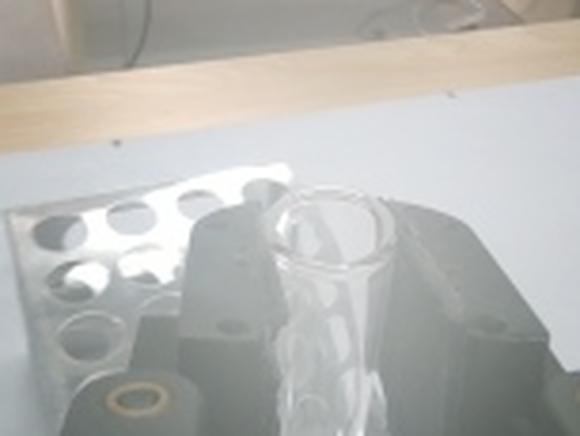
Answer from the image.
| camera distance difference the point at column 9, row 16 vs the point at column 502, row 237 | 150 cm |
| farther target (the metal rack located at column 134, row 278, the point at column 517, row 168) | The point at column 517, row 168 |
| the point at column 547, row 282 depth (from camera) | 38 cm |
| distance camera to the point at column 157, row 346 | 9 cm |
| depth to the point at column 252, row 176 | 29 cm |
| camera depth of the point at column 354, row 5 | 202 cm |
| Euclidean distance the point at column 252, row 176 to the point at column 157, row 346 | 21 cm |
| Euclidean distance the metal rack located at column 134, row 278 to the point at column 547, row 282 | 21 cm |
